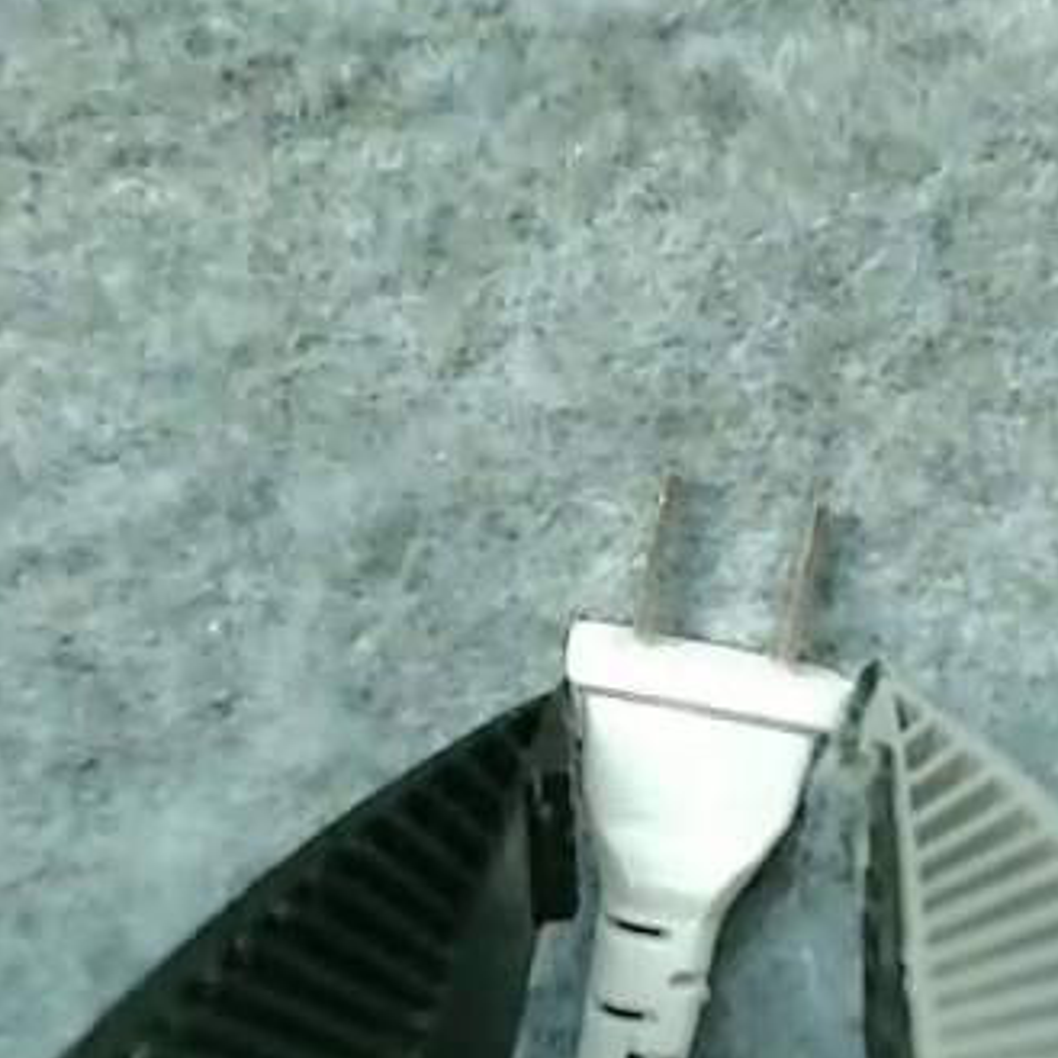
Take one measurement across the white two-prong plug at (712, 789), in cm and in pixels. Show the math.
True size ≈ 1.9 cm
Opposite edges: (580, 793), (801, 787)
Apparent size = √((801 - 580)² + (793 - 787)²) = 221 px
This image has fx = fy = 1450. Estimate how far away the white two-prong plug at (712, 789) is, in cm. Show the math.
Depth = focal length · true size / apparent size = 1450 · 1.9 / 221 = 12.5 cm
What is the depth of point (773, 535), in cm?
12.7
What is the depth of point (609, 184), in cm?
12.2
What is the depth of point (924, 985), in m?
0.091
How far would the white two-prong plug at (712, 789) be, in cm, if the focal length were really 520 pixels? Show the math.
Depth = focal length · true size / apparent size = 520 · 1.9 / 221 = 4.5 cm
